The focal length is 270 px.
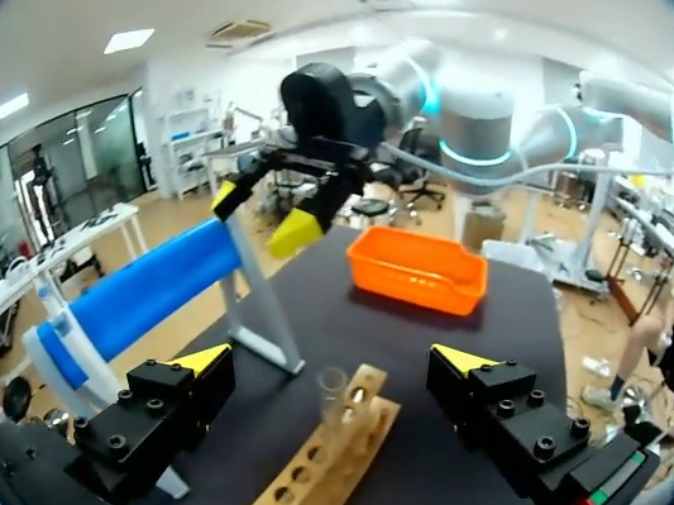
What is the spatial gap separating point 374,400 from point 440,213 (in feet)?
9.040

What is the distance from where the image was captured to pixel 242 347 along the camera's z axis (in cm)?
45.7

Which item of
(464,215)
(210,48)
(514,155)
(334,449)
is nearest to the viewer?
(334,449)

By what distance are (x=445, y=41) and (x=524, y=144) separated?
17.039 ft

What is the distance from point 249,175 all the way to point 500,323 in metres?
0.528

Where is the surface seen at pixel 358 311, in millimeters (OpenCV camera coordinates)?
(44, 121, 535)

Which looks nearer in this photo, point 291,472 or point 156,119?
point 291,472

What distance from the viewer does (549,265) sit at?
1.681 m

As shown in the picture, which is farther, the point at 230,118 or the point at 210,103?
the point at 210,103

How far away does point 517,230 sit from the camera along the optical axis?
2.412 m

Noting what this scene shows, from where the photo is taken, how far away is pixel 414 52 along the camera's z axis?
267 mm

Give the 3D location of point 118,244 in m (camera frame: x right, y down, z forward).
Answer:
(-2.769, -0.091, 2.577)

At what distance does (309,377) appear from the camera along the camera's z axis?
404 mm

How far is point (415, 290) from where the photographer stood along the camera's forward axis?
0.520 meters

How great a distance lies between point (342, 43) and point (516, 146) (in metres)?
5.641

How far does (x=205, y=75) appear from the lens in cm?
368.5

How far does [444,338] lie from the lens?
45.6 centimetres
